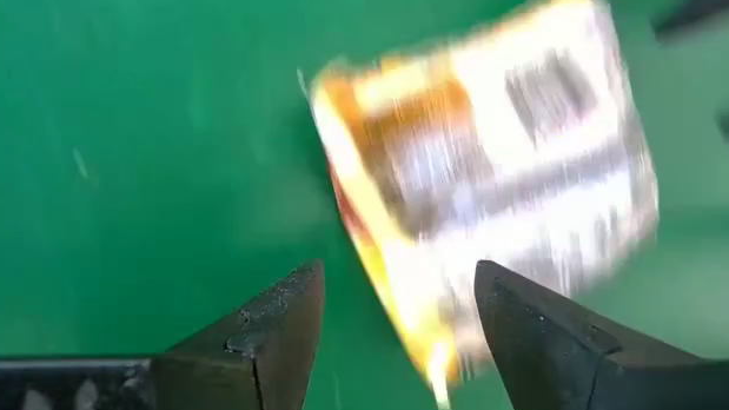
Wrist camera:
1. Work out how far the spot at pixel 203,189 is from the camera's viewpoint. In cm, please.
It's roughly 11.9 cm from the lens.
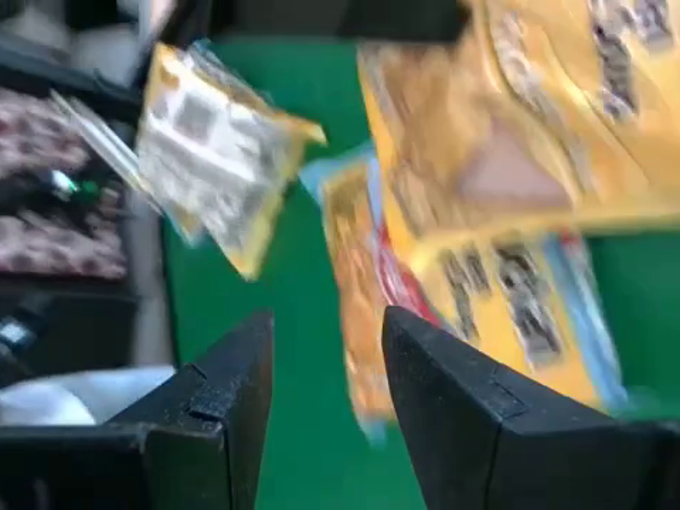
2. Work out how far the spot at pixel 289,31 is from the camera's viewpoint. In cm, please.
It's roughly 15.1 cm from the lens.
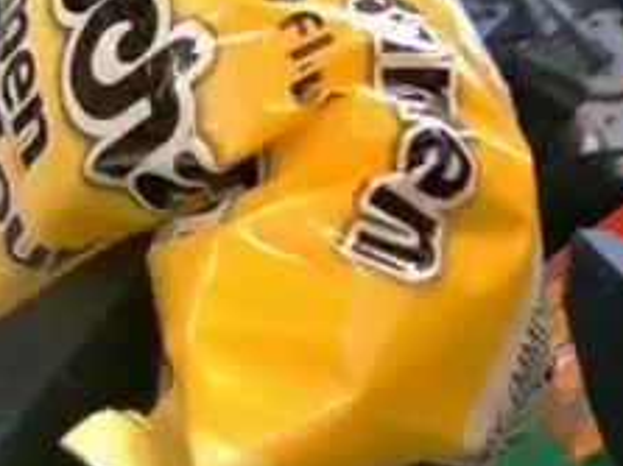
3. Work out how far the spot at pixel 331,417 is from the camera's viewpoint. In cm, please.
It's roughly 8.1 cm from the lens.
